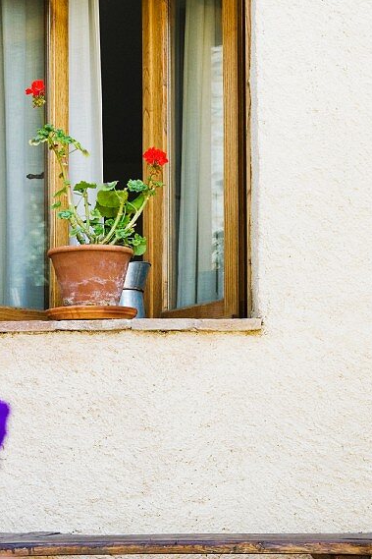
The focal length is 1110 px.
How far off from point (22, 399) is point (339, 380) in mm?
1077

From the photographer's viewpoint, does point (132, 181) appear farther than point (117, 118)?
No

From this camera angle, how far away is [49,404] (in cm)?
377

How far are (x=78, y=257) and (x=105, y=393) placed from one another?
533mm

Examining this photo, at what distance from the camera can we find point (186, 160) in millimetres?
4385

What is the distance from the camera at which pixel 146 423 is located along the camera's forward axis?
376 cm

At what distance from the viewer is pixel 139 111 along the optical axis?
595cm

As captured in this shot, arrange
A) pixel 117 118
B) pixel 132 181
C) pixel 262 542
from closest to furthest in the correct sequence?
pixel 262 542
pixel 132 181
pixel 117 118

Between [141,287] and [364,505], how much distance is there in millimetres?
1222

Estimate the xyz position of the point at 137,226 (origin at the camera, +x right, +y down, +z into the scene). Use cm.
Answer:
(-19, -21, 444)

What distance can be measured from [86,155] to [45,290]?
1.98ft

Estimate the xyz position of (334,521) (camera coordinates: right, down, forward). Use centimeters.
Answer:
(49, 80, 375)

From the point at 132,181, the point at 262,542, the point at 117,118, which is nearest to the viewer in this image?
the point at 262,542

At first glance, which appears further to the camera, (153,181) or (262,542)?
(153,181)

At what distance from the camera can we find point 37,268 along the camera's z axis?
171 inches

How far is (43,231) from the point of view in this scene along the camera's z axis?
435cm

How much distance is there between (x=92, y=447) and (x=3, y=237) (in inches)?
39.3

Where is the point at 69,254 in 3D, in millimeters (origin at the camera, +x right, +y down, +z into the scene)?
(-424, -89, 4025)

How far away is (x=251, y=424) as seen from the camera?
377cm

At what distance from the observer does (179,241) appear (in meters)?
4.36

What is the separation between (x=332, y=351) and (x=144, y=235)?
97 cm

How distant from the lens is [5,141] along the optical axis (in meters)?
4.36
